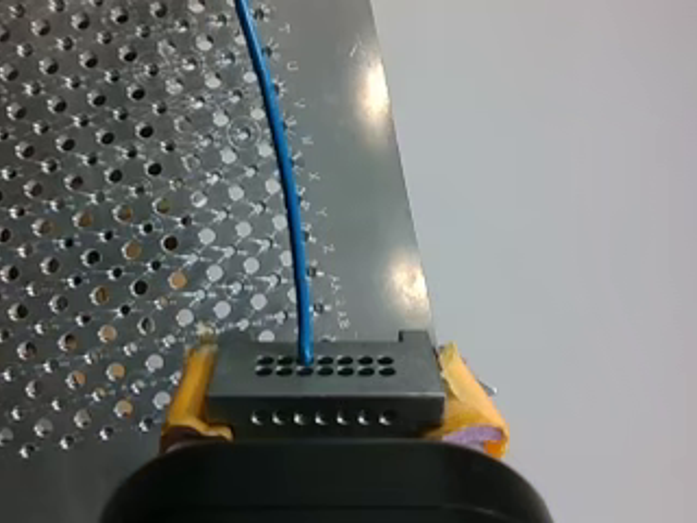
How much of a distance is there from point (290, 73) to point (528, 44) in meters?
0.145

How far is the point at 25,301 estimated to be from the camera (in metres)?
0.325

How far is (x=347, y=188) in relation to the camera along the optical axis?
14.09 inches

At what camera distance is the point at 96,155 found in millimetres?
334

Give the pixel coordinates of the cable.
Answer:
[288,186]

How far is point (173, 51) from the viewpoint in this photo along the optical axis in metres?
0.342

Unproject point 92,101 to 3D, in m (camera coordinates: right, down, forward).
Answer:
(-0.132, -0.083, 0.335)

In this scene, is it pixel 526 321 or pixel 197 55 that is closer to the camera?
pixel 197 55

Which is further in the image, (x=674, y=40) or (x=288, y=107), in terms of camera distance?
(x=674, y=40)

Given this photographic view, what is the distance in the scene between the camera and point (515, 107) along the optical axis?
395mm

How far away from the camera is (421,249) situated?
38.3 cm

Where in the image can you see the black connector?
(327, 369)

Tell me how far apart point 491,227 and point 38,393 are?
0.265 m

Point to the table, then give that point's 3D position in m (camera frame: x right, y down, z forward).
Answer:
(11, 164), at (-0.170, -0.049, 0.325)

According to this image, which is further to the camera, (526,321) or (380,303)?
(526,321)

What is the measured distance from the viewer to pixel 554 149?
1.314 ft

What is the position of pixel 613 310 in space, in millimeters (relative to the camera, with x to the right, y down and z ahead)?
(160, 30, 407)

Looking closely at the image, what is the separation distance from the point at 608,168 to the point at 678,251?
69mm

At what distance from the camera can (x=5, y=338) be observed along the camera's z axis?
1.064 feet

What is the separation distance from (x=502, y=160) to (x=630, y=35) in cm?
11.2
